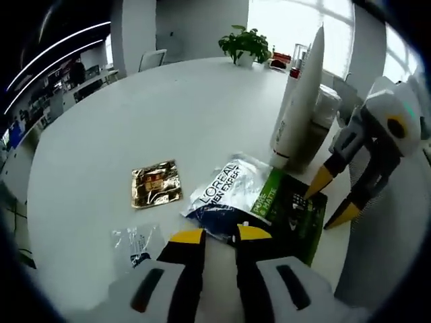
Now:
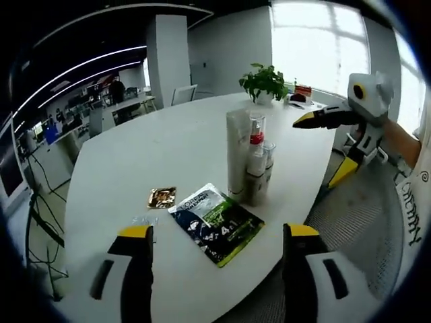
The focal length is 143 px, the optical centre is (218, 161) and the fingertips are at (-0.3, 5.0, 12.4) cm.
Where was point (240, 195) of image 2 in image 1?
[288, 159]
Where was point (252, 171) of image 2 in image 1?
[321, 122]
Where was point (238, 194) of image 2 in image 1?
[288, 158]
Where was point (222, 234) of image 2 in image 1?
[292, 230]
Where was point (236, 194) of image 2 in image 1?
[288, 161]
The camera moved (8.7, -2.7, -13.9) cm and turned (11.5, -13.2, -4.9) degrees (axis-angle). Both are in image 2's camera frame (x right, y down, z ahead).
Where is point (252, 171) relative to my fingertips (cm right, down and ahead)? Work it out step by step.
Same point in image 1: (321, 122)
Lens distortion: too large to triangulate
Depth by eye ≈ 23.3 cm
Right of the camera ≈ 5.7 cm
Down from the camera ≈ 1.8 cm
Offset = (right, down, depth) - fingertips = (5.7, 1.8, 23.3) - (-0.3, 5.0, 12.4) = (6.0, -3.2, 10.9) cm
Between the fingers? no
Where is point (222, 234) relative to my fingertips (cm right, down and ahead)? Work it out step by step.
Same point in image 1: (292, 230)
Lens distortion: too large to triangulate
Depth by eye ≈ 22.7 cm
Right of the camera ≈ 0.7 cm
Down from the camera ≈ 12.9 cm
Offset = (right, down, depth) - fingertips = (0.7, 12.9, 22.7) - (-0.3, 5.0, 12.4) = (1.0, 7.9, 10.3) cm
Between the fingers? no
